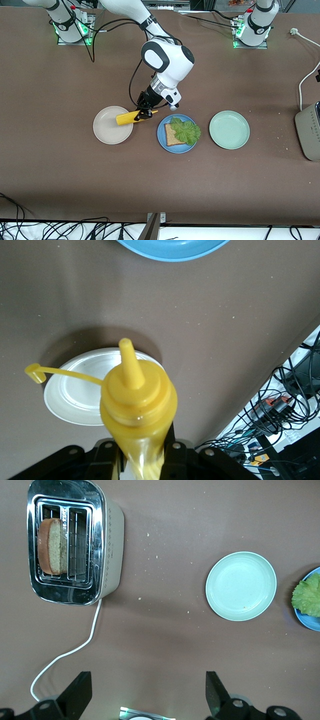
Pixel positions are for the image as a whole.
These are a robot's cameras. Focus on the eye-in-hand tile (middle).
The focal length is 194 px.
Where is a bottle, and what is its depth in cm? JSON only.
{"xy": [137, 398], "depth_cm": 9.9}
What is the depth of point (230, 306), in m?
0.311
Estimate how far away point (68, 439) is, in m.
0.437
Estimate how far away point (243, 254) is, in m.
0.256
